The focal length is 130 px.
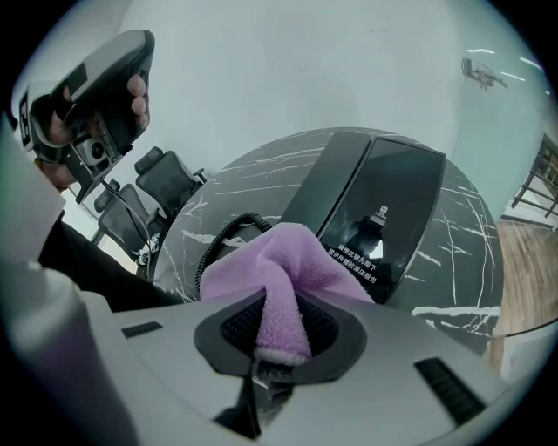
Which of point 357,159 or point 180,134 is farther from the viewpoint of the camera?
point 180,134

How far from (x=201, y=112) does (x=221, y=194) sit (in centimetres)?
91.8

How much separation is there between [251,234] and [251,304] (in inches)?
5.81

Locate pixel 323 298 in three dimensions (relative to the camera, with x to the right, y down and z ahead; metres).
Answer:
(0.027, 0.052, 0.079)

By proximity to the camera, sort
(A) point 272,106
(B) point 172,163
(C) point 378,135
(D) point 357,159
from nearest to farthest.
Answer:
1. (D) point 357,159
2. (C) point 378,135
3. (A) point 272,106
4. (B) point 172,163

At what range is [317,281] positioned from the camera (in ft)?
0.322

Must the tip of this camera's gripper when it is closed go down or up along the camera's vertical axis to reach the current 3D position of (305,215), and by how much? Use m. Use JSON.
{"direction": "up", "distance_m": 0.059}

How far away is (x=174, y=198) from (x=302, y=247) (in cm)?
165.5

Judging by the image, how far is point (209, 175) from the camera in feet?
4.061

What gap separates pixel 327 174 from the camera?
12.6cm

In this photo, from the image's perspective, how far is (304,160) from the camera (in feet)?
1.093

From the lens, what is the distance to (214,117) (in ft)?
2.414

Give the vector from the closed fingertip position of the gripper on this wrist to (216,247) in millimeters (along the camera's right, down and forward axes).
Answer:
(-110, -6, 112)

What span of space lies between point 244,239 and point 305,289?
0.146 meters

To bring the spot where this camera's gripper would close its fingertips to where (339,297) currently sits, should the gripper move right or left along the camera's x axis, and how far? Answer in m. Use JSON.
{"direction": "right", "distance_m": 0.047}

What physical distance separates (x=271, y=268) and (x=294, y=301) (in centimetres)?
3.0

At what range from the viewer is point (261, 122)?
2.263 feet

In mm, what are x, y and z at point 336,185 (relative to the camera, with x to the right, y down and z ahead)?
(51, -34, 116)

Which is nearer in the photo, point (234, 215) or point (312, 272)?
point (312, 272)

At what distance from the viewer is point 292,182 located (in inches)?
11.04

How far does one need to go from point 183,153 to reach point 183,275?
1.512m

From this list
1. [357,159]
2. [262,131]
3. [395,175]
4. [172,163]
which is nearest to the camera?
[395,175]

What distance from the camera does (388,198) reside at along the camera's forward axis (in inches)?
3.46

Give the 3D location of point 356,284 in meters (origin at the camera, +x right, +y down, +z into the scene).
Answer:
(0.058, 0.050, 0.090)

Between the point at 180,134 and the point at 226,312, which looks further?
the point at 180,134

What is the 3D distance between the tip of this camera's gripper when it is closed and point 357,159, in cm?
13.8

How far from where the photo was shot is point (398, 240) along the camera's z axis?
7.6cm
